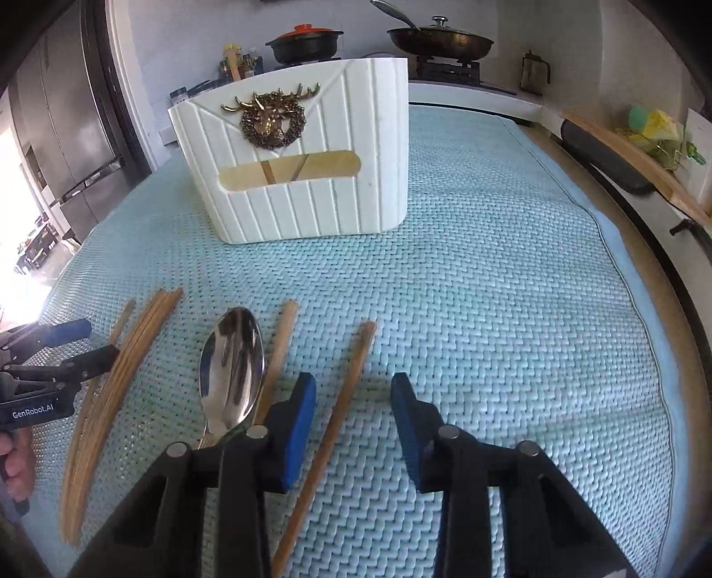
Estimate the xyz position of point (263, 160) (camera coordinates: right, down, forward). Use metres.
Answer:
(-0.054, -0.091, 0.145)

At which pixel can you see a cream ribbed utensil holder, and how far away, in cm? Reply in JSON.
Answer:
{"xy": [311, 213], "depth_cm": 17.9}

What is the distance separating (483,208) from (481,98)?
1.472 ft

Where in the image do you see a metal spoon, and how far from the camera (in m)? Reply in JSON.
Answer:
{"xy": [232, 369], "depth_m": 0.119}

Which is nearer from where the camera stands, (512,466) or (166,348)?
(512,466)

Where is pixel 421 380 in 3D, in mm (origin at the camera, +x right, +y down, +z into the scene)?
(34, 35, 127)

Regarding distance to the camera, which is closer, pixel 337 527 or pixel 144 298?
pixel 337 527

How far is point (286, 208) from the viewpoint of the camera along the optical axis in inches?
6.90

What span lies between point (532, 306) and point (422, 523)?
0.14 metres

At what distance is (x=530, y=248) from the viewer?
0.18 meters

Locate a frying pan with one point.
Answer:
[440,40]

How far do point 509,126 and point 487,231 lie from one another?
40.8cm

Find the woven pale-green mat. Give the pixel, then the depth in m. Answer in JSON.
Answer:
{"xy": [489, 311], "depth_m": 0.146}

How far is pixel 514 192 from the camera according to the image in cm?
22.1

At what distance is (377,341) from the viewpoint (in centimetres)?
14.2

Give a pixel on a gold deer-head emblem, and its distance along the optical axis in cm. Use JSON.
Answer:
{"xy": [269, 118], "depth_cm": 12.0}

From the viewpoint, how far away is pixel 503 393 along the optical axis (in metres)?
0.12

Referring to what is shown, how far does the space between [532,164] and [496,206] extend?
17.4 centimetres

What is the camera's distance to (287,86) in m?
0.11

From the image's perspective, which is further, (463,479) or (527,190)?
(527,190)

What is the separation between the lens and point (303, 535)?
85 millimetres

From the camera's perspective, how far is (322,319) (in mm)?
153

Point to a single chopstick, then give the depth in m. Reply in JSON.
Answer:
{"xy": [342, 400], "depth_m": 0.124}
